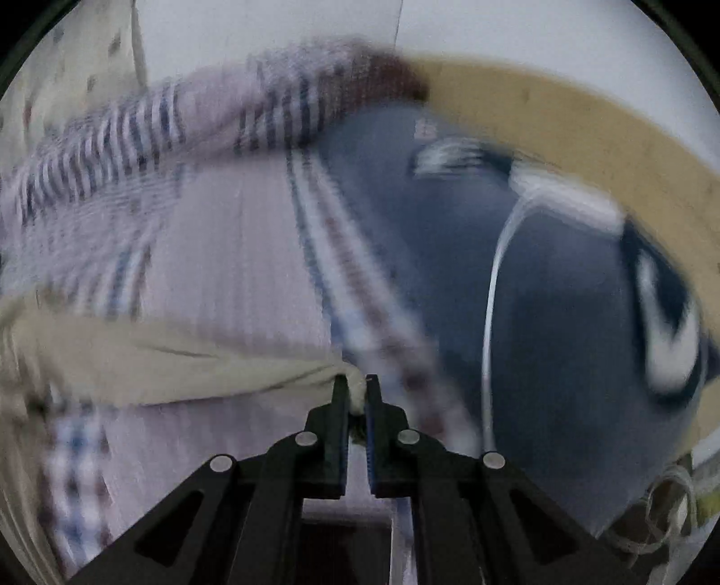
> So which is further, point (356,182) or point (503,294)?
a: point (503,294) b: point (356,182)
b
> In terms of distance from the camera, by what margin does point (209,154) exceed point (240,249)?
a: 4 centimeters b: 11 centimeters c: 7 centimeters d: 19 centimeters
d
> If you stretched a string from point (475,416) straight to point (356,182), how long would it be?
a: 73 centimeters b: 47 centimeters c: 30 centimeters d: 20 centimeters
b
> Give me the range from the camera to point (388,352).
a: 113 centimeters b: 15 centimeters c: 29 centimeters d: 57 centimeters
c
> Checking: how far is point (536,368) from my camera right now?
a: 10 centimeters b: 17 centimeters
b
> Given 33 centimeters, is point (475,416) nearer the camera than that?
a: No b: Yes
b
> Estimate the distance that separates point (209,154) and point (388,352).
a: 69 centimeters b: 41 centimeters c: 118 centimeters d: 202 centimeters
a
